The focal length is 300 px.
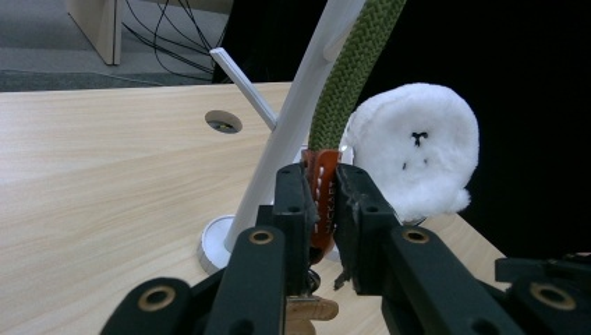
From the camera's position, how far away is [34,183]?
0.757 feet

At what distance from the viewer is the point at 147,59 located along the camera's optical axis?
155.2 centimetres

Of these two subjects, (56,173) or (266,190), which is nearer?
(266,190)

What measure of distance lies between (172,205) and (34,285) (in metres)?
0.105

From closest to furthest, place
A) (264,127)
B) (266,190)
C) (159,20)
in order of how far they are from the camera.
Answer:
(266,190) < (264,127) < (159,20)

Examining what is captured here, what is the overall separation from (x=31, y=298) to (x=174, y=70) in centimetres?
157.3

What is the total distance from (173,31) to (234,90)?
1679 millimetres

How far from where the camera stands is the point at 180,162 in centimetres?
30.8

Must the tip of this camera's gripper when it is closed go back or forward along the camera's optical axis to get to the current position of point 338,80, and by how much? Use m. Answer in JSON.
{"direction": "back", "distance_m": 0.019}

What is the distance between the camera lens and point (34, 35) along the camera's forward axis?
1.342m

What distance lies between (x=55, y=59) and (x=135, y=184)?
1432 mm

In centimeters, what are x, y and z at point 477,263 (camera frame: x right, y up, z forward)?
(23.9, -12.5, 38.9)

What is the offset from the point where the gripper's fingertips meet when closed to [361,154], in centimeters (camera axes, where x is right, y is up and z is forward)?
(4.6, 1.7, 14.1)

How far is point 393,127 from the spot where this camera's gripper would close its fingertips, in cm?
16.4

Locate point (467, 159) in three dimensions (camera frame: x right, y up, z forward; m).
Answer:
(0.170, 0.007, 0.294)

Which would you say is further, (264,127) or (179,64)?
(179,64)

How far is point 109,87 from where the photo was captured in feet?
4.249

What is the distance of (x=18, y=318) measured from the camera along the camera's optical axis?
171 mm

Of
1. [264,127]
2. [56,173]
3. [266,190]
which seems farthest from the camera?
[264,127]

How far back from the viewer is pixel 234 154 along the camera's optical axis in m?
0.351

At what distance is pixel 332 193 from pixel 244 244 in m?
0.043

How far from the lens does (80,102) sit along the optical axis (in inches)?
12.26

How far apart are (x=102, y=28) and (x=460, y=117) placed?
158.1 cm

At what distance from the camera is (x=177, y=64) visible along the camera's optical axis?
1.618 m

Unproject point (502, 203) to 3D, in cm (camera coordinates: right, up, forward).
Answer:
(49.4, -8.6, 70.8)

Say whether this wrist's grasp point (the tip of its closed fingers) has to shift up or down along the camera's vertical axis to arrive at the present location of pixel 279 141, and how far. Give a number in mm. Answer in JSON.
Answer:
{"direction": "up", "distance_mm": 21}

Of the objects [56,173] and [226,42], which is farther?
[226,42]
